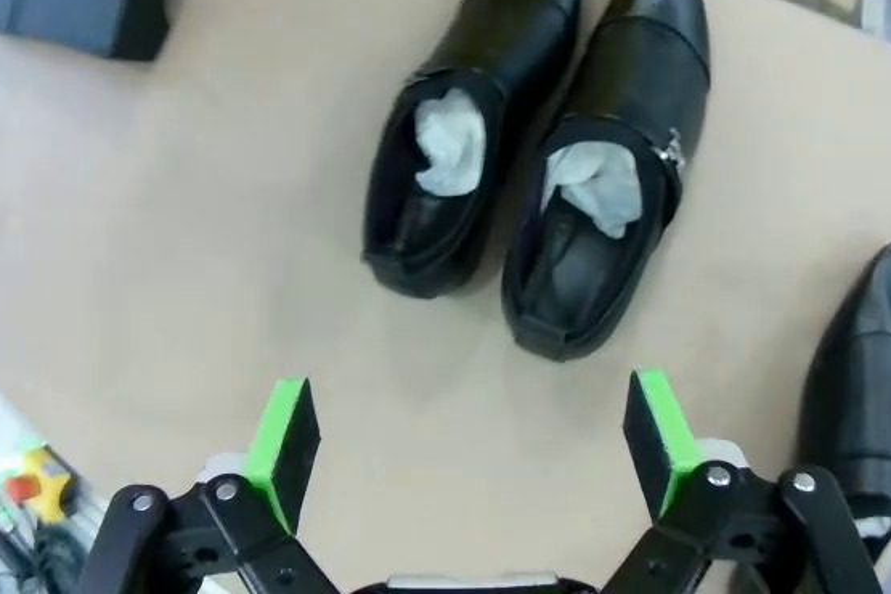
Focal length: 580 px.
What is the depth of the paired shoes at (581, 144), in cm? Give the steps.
Real size ≈ 16.3 cm
Edges: (414, 72), (681, 188)
Size in pixels = √((681 - 414)² + (188 - 72)²) = 291 px
Depth = focal length × real size / size in pixels = 580 × 16.3 / 291 = 32.5 cm
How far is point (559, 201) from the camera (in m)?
0.342
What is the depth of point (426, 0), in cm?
42.6
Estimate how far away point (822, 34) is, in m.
0.351
